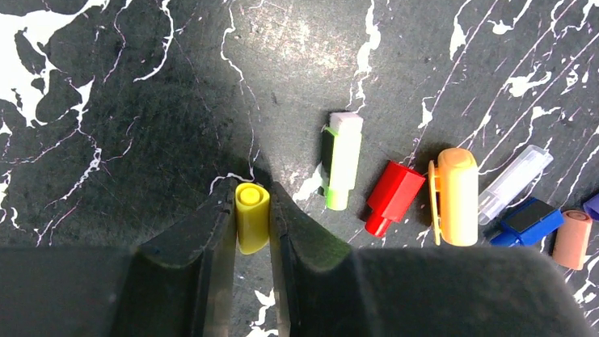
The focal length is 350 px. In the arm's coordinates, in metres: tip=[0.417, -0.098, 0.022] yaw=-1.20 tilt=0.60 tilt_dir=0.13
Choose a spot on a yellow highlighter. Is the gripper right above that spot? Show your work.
Yellow highlighter: pixel (252, 197)
Spot straight below the gripper: (251, 187)
Error right in the image: about -0.003 m
Error up in the image: about 0.006 m (measured in the arm's xy plane; from this camera angle, the point appears below the landing spot)
Image right, in the arm's axes = (cos(yaw), sin(yaw)) = (cos(-1.20), sin(-1.20)) = (0.362, -0.932)
Image up, in the arm's axes = (-sin(yaw), cos(yaw)) = (0.932, 0.362)
Move = error right * image right + error up * image up = -0.003 * (0.362, -0.932) + 0.006 * (0.932, 0.362) = (0.005, 0.005) m
Goal = tip + move = (0.417, -0.098) + (0.005, 0.005) = (0.422, -0.093) m
Length of the move = sqrt(0.005^2 + 0.005^2) = 0.007 m
Lined up (within 0.02 m)? 0.007 < 0.02, so yes
